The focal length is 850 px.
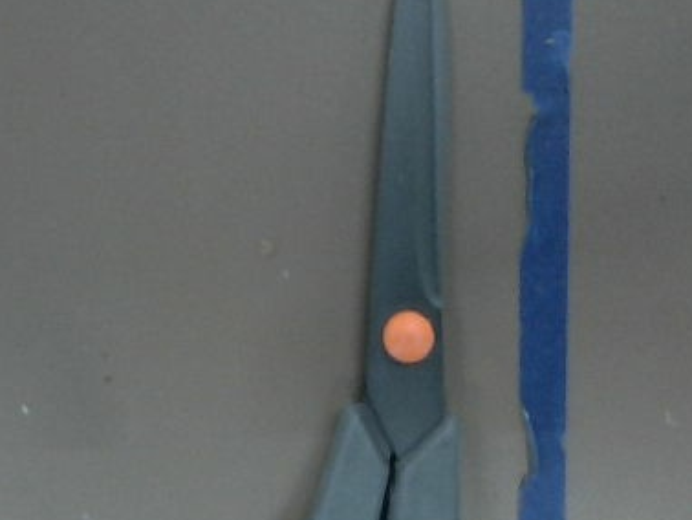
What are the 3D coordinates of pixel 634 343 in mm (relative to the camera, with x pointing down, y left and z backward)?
(17, -60, -180)

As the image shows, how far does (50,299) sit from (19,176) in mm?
26

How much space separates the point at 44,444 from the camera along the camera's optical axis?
174 millimetres

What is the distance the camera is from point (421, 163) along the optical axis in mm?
170

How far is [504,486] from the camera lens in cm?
18.1

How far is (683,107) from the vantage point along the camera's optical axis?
176 millimetres

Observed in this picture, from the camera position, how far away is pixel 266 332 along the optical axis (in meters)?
0.175

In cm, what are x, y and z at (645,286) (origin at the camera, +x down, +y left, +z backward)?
(0.5, -6.2, -17.9)

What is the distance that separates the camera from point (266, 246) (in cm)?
17.3

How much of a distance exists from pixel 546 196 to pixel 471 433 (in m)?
0.052

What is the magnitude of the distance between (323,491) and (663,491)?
7.2 centimetres

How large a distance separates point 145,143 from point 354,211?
0.044 meters

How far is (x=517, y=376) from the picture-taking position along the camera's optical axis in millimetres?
179

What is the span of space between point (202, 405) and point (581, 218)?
0.087 m

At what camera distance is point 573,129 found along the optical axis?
175 mm

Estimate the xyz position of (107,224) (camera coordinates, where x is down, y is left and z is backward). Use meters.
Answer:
(-0.007, 0.049, -0.171)

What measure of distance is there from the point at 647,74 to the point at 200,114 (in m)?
0.091

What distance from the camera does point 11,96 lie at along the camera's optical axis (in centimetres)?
16.8
